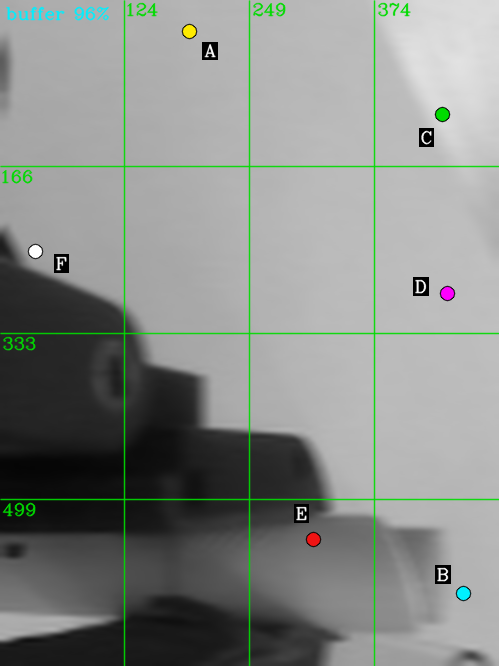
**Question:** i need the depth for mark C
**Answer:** 0.387 m, roughly.

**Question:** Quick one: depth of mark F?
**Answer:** About 0.242 m.

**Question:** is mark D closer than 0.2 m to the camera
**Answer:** no

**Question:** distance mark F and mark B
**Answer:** approx 0.207 m

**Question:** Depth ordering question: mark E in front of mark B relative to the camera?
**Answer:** yes

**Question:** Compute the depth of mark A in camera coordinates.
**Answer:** It's 0.283 m away.

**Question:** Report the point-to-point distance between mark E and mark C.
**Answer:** roughly 0.312 m

